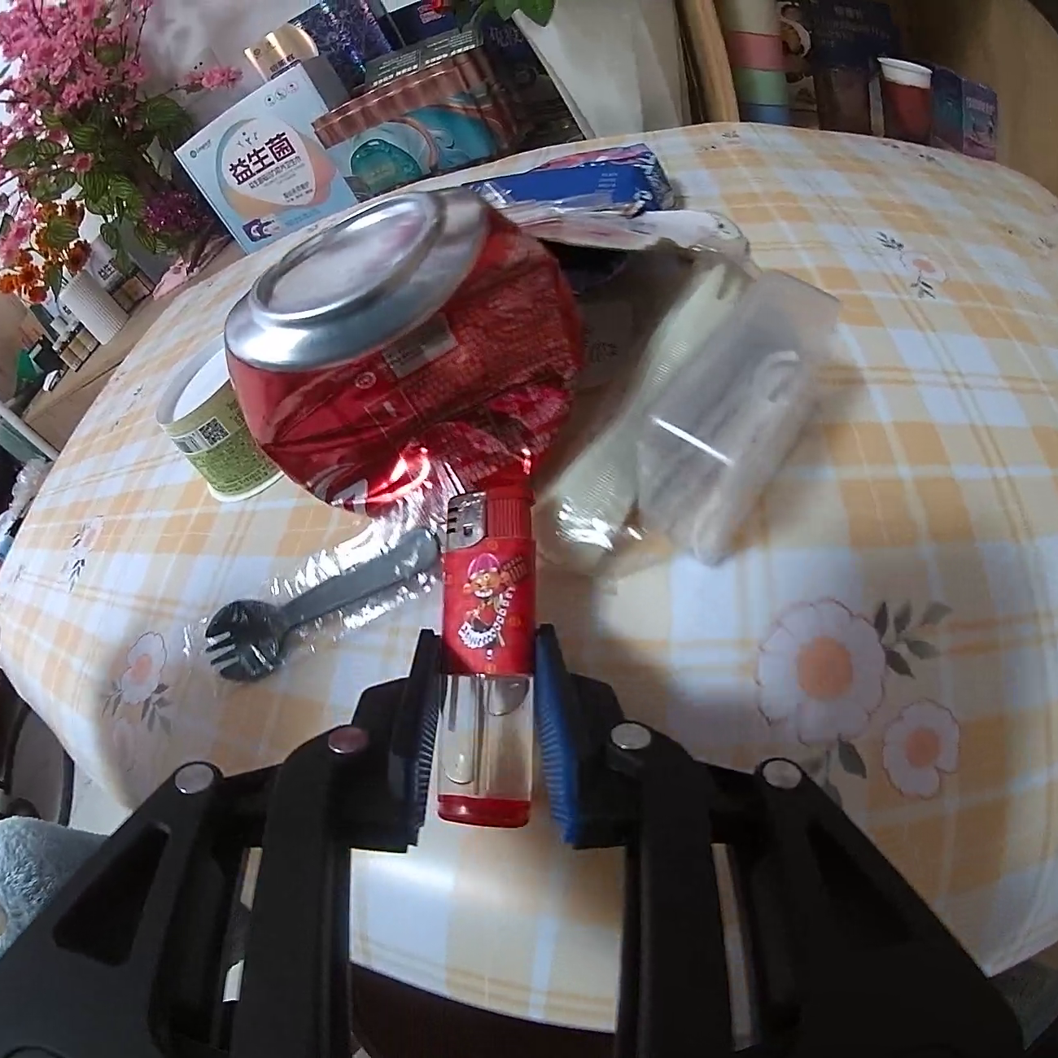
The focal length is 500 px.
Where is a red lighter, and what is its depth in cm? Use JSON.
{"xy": [486, 729], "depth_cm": 11.0}
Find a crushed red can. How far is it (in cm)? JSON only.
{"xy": [360, 310], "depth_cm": 8.8}
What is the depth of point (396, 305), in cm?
8.8
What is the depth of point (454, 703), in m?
0.113
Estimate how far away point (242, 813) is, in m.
0.064
